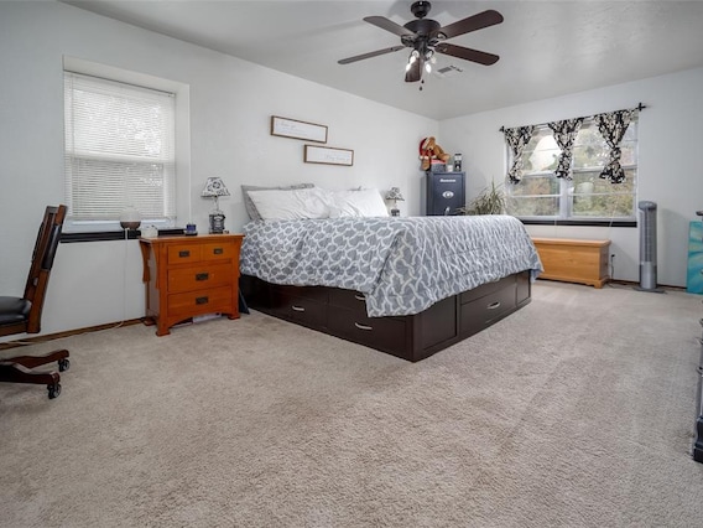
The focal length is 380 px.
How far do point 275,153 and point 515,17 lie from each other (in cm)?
253

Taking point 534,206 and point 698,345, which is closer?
point 698,345

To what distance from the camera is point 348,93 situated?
4.92m

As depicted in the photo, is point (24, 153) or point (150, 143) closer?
point (24, 153)

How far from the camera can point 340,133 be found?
16.0ft

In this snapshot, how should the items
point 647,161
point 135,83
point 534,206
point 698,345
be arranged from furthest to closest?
point 534,206 > point 647,161 > point 135,83 > point 698,345

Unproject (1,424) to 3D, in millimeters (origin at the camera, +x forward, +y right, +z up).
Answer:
(1656, -1485, -681)

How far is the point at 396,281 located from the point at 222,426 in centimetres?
119

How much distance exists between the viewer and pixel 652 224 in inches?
172

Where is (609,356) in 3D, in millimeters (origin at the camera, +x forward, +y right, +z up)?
(2410, 1632, -583)

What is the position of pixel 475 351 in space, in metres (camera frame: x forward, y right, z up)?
(2.53, 0.82, -0.58)

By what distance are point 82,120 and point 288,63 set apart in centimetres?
195

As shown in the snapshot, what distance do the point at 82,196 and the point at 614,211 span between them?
582 cm

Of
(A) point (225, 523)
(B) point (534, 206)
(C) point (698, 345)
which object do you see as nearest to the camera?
(A) point (225, 523)

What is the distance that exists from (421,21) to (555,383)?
95.9 inches

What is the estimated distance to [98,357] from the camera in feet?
8.06

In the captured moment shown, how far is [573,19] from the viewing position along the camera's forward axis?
3037 mm

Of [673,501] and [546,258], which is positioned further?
[546,258]

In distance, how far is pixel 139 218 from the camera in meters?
3.22

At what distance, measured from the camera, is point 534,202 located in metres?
5.59

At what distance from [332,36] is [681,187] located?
4.22 meters

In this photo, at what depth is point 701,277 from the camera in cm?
417

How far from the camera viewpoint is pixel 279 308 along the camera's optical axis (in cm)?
337
